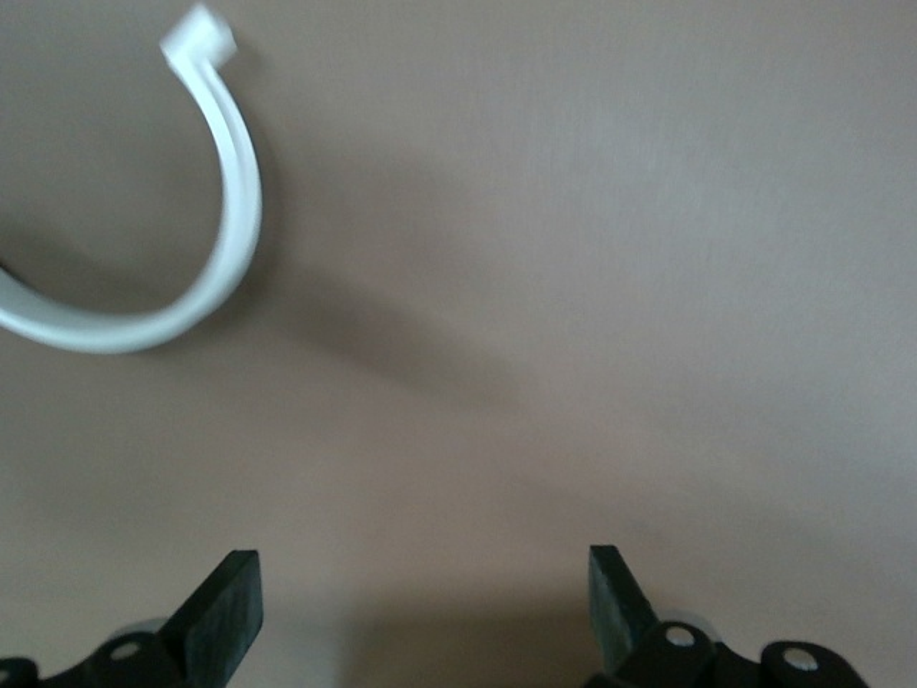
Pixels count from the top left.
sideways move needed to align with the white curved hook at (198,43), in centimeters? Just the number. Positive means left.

+10.2

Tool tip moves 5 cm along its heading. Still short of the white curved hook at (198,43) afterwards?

yes

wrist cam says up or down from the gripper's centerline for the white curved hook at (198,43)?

up

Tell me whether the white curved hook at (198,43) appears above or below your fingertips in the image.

above

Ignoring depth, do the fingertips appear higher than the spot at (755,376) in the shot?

no

